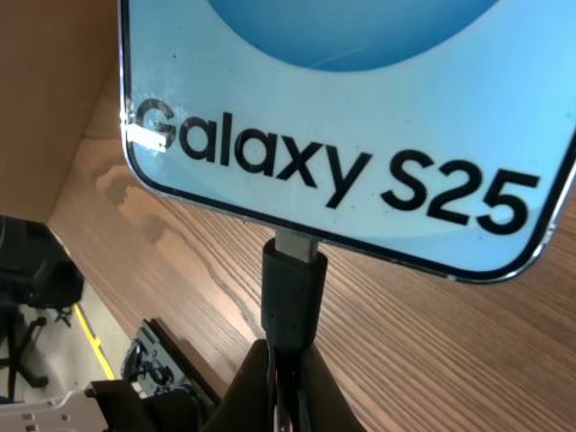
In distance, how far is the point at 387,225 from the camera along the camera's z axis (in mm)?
60

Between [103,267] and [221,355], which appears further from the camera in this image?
[103,267]

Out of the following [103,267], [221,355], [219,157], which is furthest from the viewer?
[103,267]

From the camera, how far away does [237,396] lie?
65 millimetres

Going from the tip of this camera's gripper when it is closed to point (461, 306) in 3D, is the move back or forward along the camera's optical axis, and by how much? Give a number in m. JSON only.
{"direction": "forward", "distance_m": 0.248}

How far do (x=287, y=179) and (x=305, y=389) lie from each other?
0.120 ft

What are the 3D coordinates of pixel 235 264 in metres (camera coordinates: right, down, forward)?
(-0.066, 0.061, 0.493)

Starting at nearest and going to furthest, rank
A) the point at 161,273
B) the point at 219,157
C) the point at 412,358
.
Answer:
the point at 219,157 < the point at 412,358 < the point at 161,273

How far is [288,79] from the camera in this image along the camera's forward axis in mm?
60

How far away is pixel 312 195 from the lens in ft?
0.209

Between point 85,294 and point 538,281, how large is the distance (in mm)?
2394

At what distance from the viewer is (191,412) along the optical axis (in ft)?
1.464

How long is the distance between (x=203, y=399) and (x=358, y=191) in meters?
0.472

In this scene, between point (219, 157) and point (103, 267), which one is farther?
point (103, 267)

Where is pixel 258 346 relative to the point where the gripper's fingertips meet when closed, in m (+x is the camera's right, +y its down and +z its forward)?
(-0.006, -0.006, -0.009)

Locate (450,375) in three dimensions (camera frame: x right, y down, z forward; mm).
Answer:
(142, 139, 339)

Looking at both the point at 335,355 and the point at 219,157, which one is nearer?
the point at 219,157

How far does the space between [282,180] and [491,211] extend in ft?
0.104

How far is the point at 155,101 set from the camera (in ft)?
0.230

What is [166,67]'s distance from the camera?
67 mm

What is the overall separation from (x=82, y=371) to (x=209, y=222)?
7.212 feet

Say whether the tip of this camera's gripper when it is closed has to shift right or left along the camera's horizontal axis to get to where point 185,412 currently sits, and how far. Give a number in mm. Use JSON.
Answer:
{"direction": "left", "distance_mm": 116}

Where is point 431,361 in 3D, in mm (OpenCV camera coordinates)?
(128, 131, 349)

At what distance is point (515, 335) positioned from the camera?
317mm

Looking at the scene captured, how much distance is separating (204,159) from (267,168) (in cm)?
1.2

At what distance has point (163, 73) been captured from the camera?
0.068 meters

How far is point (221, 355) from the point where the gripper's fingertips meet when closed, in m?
0.423
